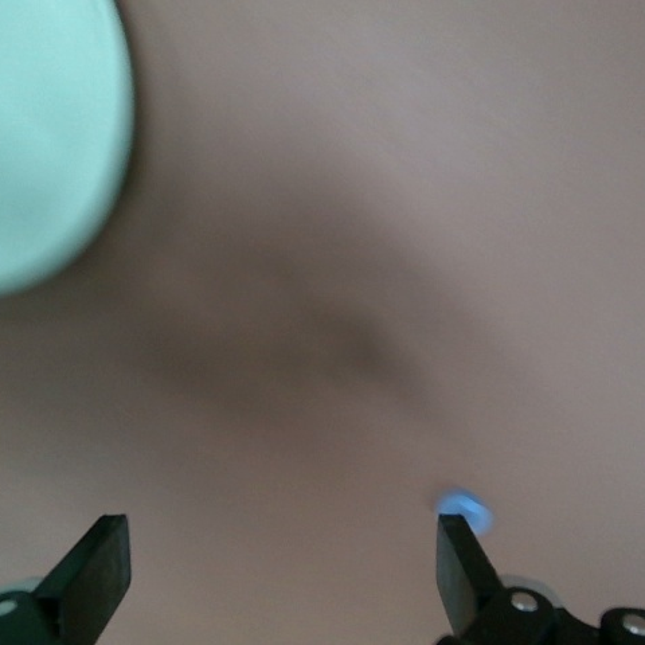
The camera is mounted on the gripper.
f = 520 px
Taken left-right from the claw, the green plate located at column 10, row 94 is located 13 cm left.
The remaining forward travel before the fingers are even with the green plate is 9 cm.
Seen from the hand camera, aiming at the green plate calls for a shift up.
